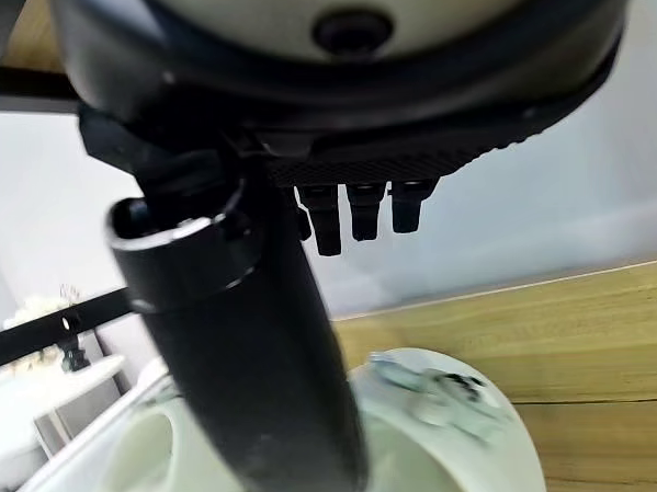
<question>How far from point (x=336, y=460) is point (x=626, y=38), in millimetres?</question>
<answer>213 millimetres</answer>
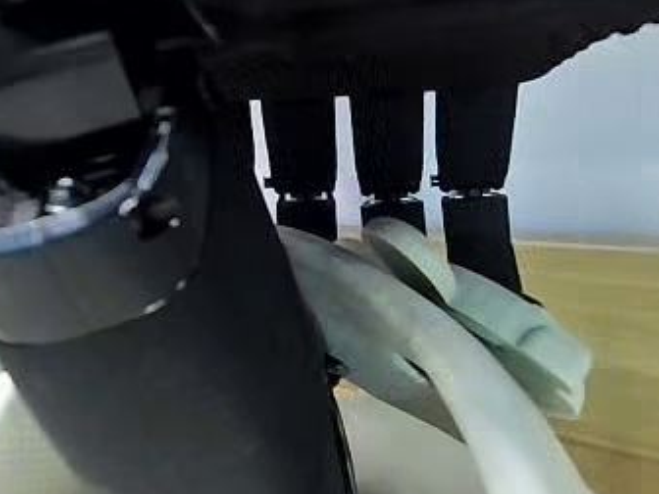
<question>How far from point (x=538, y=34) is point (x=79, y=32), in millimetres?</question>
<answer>52 millimetres</answer>
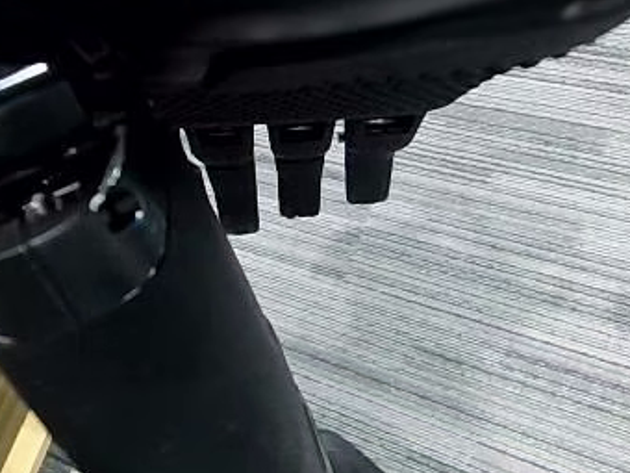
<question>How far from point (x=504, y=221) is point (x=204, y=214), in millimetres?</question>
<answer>575 millimetres</answer>
